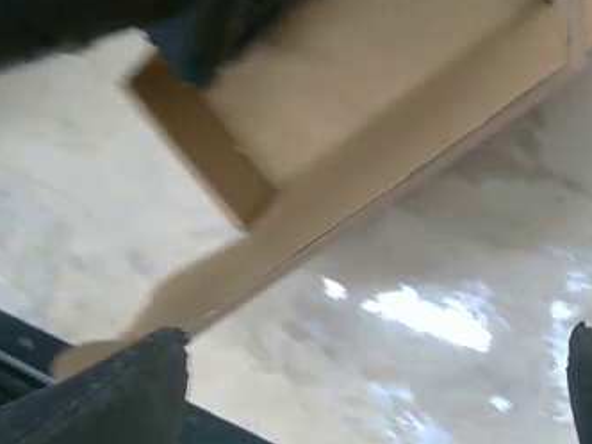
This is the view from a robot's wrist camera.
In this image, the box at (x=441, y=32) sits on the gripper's right.
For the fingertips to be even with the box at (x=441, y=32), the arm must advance 8.6 inches.
